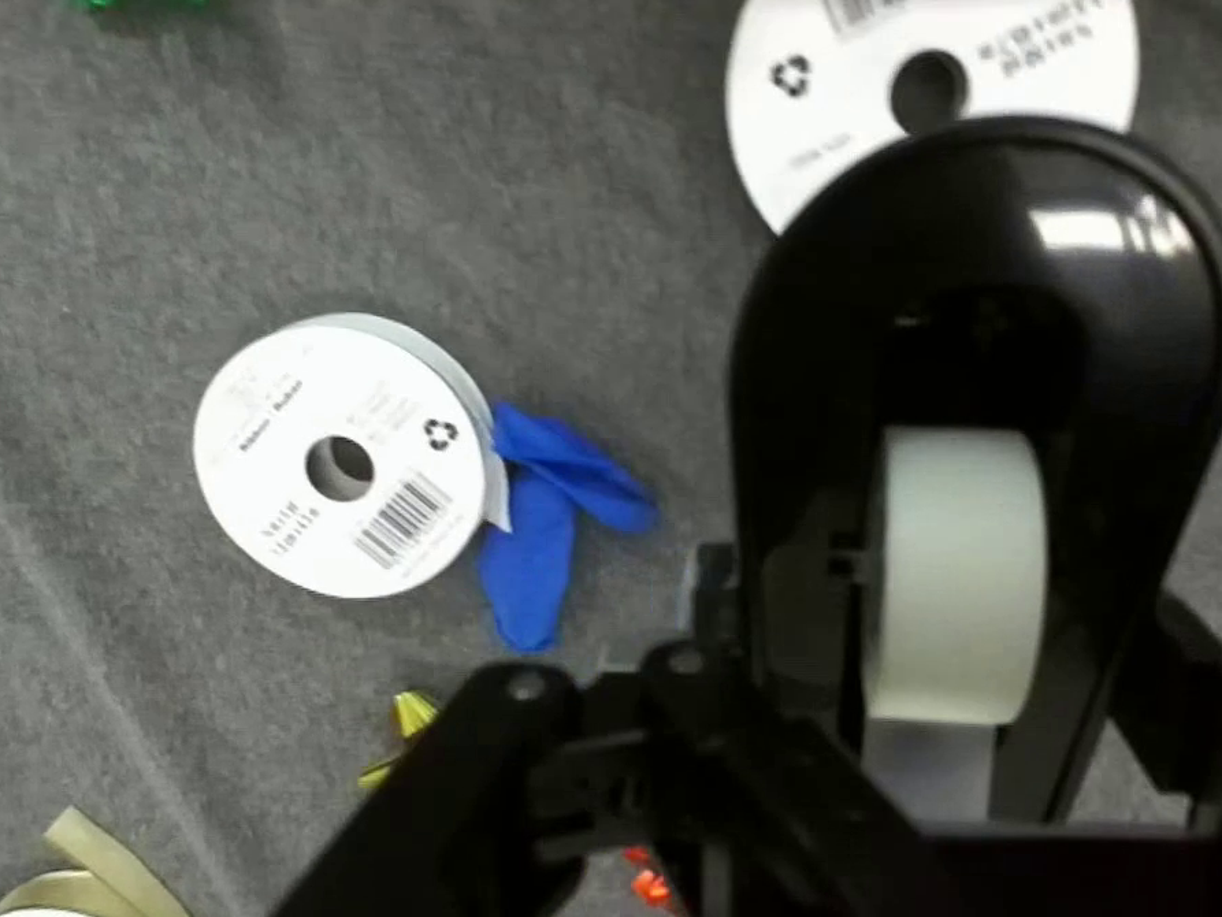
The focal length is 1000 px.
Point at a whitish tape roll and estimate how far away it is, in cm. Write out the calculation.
Pixel: (341, 463)
Edge pixels: (226, 365), (455, 556)
Apparent size = √((455 − 226)² + (556 − 365)²) = 298 px
Actual size ≈ 8.2 cm
Depth = focal length × actual size ÷ apparent size = 1000 × 8.2 ÷ 298 = 27.5 cm
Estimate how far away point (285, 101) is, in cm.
27.0
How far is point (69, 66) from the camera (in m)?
0.268
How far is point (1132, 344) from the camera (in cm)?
12.2
